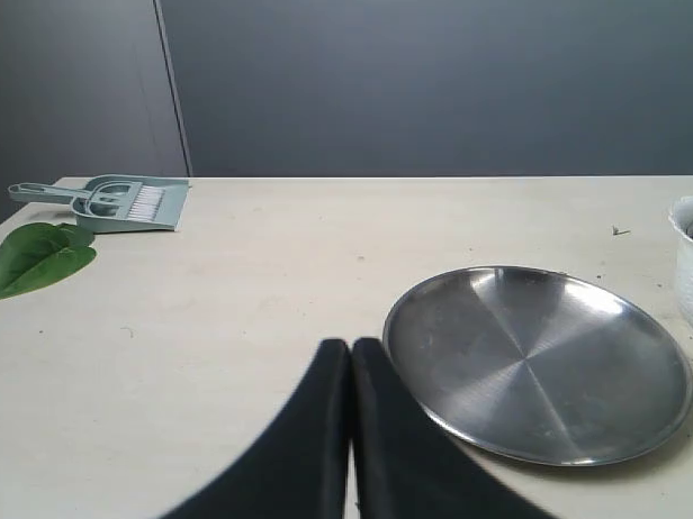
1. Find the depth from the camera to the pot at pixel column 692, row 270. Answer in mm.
Its depth is about 393 mm.
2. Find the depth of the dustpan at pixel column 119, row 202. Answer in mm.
Its depth is about 620 mm.
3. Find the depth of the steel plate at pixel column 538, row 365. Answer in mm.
Its depth is about 401 mm.
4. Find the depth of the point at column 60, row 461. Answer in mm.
Its depth is about 342 mm.
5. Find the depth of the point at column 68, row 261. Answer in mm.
Its depth is about 539 mm.
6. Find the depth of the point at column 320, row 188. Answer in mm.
Its depth is about 680 mm.
